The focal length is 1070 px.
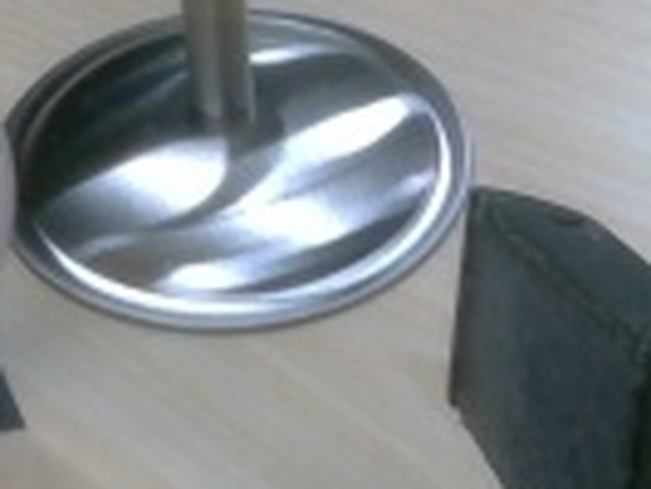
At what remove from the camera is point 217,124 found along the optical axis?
0.324m

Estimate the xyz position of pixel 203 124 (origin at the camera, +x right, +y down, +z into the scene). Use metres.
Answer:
(-0.038, -0.037, 0.325)

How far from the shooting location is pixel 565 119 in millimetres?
349

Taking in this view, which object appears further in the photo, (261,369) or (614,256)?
(261,369)

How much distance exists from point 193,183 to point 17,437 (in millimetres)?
93

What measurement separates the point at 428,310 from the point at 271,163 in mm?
64

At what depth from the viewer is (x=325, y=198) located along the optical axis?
0.312 metres

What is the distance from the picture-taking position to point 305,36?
0.361 metres

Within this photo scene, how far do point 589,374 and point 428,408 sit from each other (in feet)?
0.627

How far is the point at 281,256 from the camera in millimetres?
297

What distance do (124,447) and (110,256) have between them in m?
0.059

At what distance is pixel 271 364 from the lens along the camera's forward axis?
28.0 cm

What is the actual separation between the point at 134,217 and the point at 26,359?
0.053 metres

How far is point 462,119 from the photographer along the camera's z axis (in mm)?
348

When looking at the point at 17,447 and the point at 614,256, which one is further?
the point at 17,447

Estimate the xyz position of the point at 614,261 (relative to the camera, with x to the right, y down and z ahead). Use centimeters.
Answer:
(2.2, 0.1, 9.1)

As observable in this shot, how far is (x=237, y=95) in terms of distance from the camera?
319 millimetres

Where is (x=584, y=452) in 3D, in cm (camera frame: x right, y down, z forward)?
(1.9, 1.5, 8.5)

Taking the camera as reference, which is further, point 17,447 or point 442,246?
point 442,246

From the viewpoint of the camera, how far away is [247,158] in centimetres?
31.9

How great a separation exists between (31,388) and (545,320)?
206 mm

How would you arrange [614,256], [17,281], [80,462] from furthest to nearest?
[17,281] > [80,462] > [614,256]

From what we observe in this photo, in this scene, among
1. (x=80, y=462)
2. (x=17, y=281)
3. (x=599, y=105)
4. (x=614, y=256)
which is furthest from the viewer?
(x=599, y=105)
